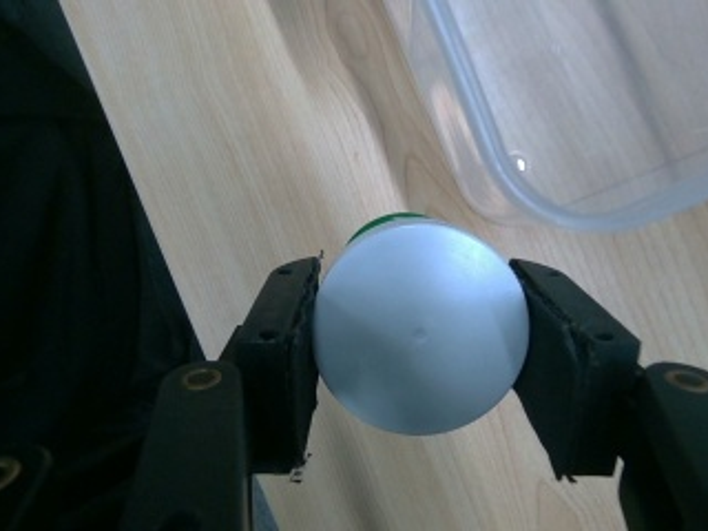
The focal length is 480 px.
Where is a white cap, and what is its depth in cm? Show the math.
Pixel: (421, 306)
Edges: (315, 327), (527, 327)
Span in pixels = 527 − 315 = 212 px
Real span ≈ 3.8 cm
Depth = focal length × real span / span in pixels = 480 × 3.8 / 212 = 8.6 cm
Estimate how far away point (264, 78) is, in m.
0.239
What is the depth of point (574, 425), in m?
0.073
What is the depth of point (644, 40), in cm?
22.9
